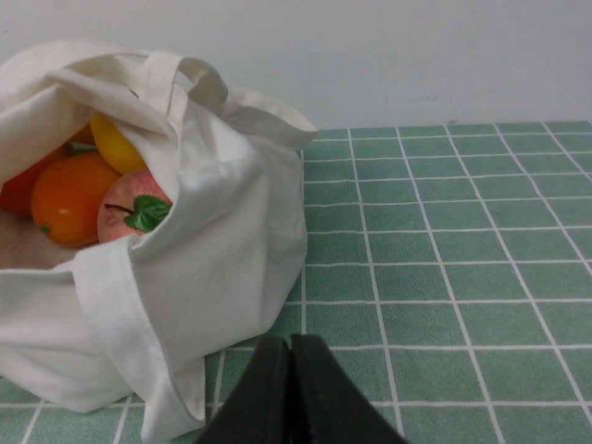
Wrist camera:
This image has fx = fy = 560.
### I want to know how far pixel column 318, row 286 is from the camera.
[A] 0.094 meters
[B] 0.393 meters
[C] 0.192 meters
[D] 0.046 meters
B

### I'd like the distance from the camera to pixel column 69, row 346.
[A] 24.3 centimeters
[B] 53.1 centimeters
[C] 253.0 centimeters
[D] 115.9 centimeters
A

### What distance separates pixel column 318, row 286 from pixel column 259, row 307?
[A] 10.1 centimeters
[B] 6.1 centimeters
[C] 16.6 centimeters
A

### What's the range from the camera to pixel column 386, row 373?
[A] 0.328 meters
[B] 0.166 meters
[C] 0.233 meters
A

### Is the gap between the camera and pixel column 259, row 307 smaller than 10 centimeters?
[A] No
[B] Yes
A

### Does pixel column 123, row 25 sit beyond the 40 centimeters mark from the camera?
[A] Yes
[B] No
A

